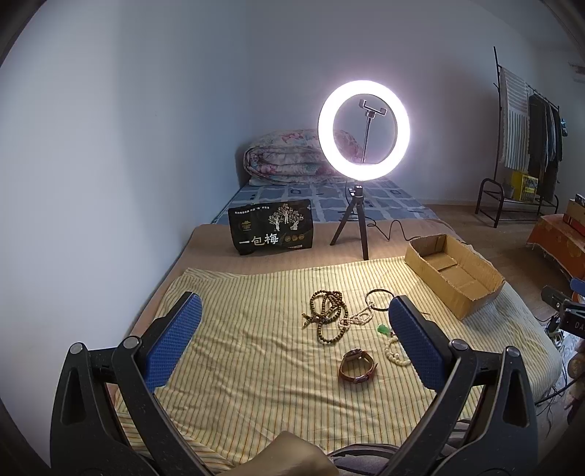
The depth gap between the black printed bag seen at x=271, y=226 and the farther folded quilt seen at x=285, y=157 is 67.8 centimeters.
Of the green pendant seen at x=384, y=329 and the brown leather watch seen at x=357, y=366, the one nearer the lens is the brown leather watch.
From the viewpoint of this photo, the point at x=294, y=164 is 133.2 centimeters away.
